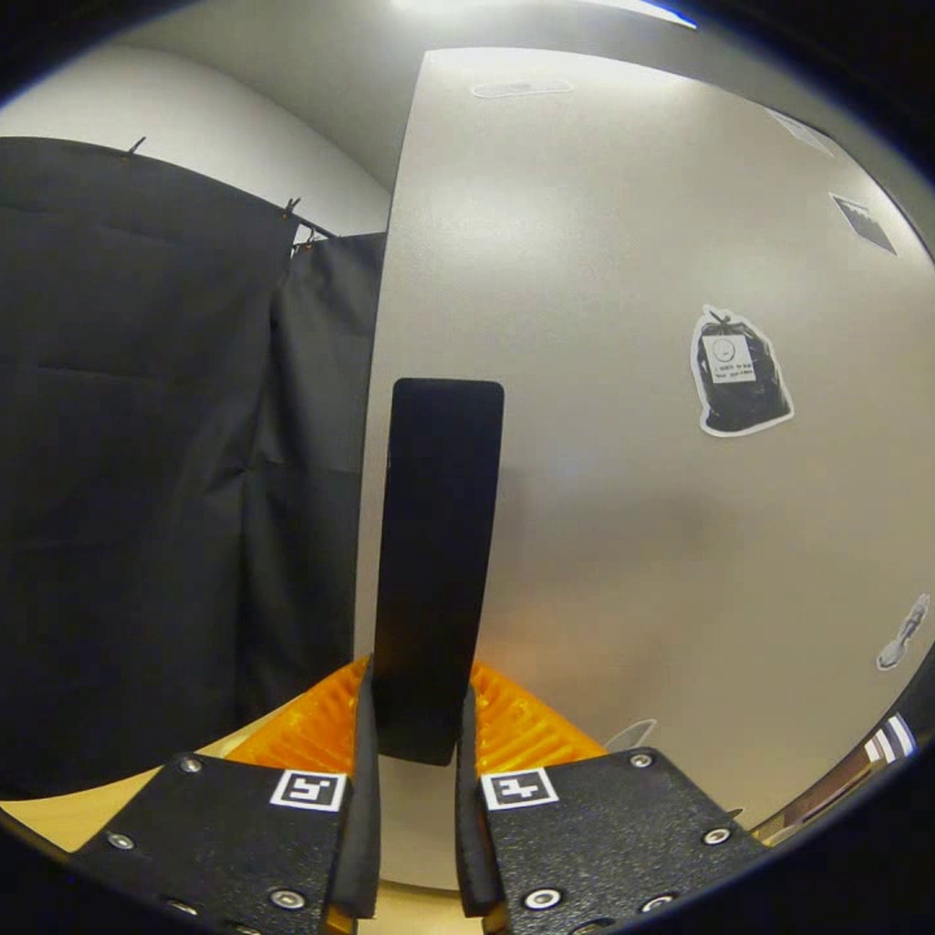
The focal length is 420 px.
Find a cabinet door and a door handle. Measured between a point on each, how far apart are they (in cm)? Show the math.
Cabinet door: at (659, 390), depth ≈ 13.3 cm
Door handle: at (439, 544), depth ≈ 11.6 cm
Gap across the image ≈ 10.2 cm
Depth gap = 13.3 - 11.6 = 1.7 cm
Straight-line distance = √(gap across the image² + depth gap²) = √(10.2² + 1.7²) = 10.3 cm
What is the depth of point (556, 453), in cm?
14.7
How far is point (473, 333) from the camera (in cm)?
15.8
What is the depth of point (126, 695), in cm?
69.6
